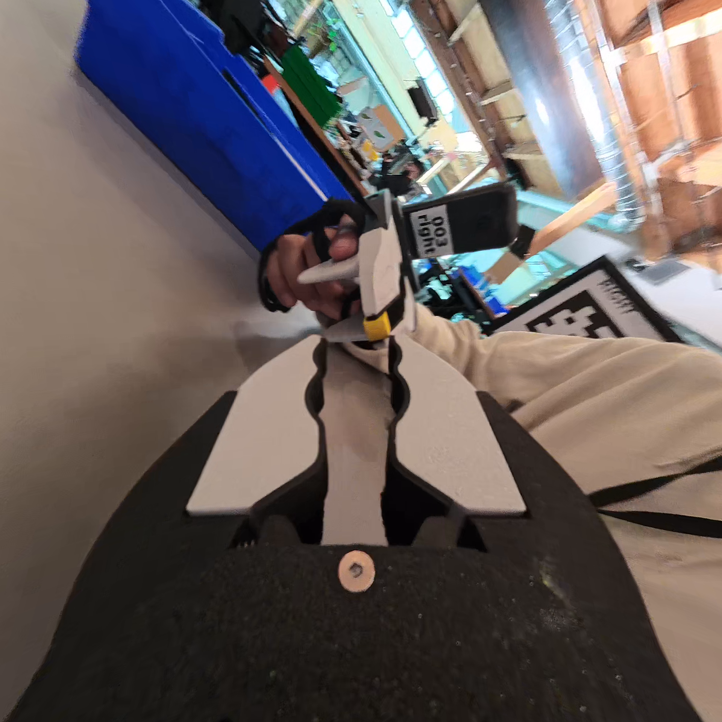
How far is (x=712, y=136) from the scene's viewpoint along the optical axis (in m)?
2.969

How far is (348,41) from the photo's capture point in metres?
4.943

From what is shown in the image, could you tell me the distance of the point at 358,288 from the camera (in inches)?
9.17

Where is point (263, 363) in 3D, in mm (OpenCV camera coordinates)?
(-85, 2, 264)

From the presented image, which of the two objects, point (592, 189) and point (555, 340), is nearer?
point (555, 340)

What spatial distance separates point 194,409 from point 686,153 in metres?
4.289

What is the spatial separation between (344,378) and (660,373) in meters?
0.392

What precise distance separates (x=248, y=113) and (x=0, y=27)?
18.6cm

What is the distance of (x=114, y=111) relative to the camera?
11.67 inches

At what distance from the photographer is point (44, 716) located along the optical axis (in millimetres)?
39

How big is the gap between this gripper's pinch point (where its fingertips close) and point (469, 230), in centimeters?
15.4

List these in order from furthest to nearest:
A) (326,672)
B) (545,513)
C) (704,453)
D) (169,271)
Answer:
(704,453), (169,271), (545,513), (326,672)

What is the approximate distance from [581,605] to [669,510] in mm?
391

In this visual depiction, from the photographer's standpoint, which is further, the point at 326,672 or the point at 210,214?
the point at 210,214

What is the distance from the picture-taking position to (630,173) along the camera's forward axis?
3141mm

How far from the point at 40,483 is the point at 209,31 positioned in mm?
550

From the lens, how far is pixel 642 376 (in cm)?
38.0

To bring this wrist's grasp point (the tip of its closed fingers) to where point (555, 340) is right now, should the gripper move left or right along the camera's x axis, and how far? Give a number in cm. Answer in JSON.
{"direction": "right", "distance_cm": 30.7}

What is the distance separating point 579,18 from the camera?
2.547m

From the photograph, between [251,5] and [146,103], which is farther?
[251,5]

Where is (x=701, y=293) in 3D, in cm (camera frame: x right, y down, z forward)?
(378.0, -75.3, 335.9)

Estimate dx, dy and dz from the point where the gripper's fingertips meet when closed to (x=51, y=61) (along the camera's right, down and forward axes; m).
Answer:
(-0.269, -0.251, 0.121)

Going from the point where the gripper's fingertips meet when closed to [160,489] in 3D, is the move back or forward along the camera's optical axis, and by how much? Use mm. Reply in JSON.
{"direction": "back", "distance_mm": 78}

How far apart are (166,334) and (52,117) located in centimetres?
19.8

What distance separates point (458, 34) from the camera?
4.746 meters

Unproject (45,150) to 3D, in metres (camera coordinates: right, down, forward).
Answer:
(-0.218, -0.145, 0.209)

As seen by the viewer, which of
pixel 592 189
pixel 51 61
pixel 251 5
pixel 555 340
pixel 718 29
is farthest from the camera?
pixel 592 189
